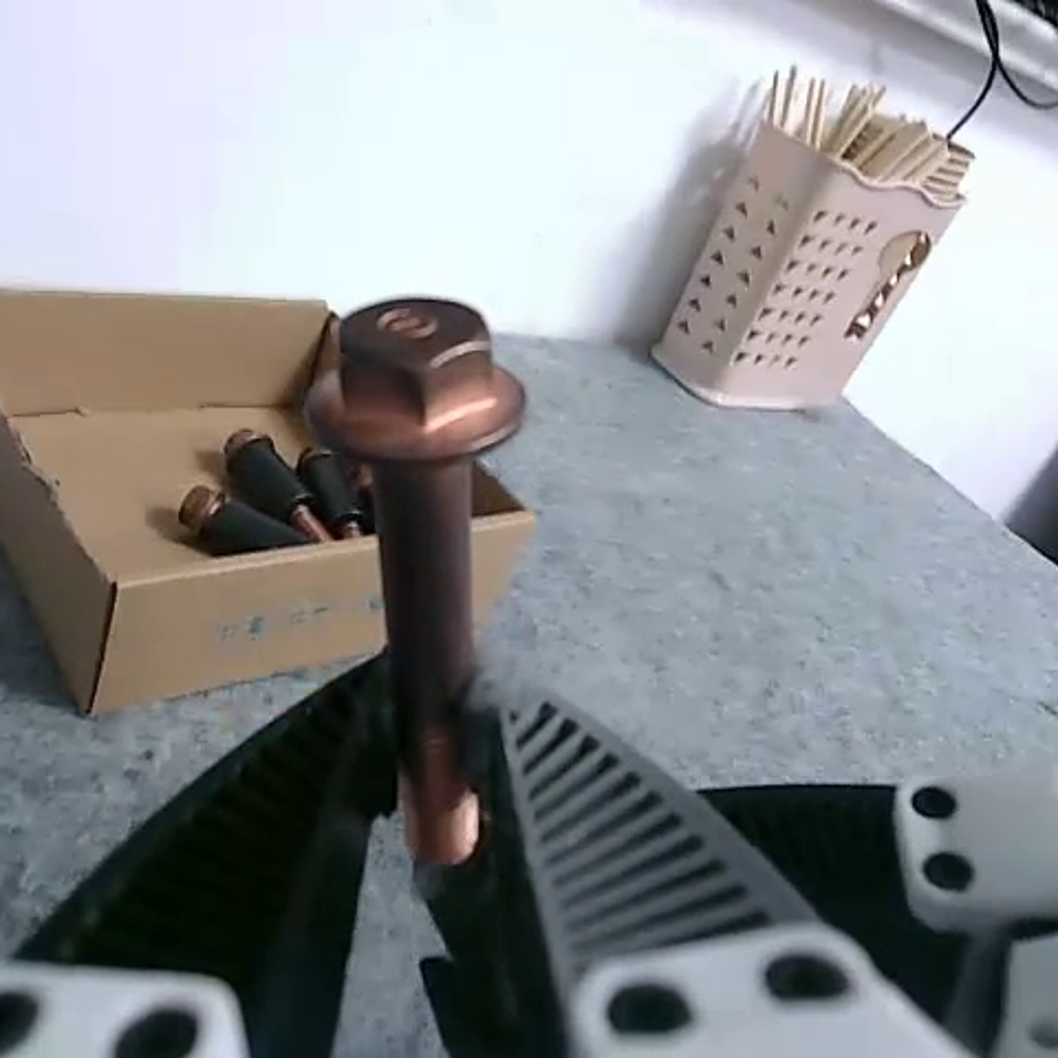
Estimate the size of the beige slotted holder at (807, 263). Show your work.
Actual size ≈ 15.2 cm
Opposite edges: (746, 406), (855, 175)
Size in pixels = sqrt((855 - 746)^2 + (406 - 175)^2) = 255 px
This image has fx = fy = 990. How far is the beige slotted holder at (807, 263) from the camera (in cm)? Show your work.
Depth = focal length * actual size / size in pixels = 990 * 15.2 / 255 = 59.0 cm
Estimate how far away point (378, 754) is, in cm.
11.8
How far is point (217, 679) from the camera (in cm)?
29.6
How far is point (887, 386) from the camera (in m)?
0.83
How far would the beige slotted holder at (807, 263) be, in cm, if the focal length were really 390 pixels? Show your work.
Depth = focal length * actual size / size in pixels = 390 * 15.2 / 255 = 23.2 cm
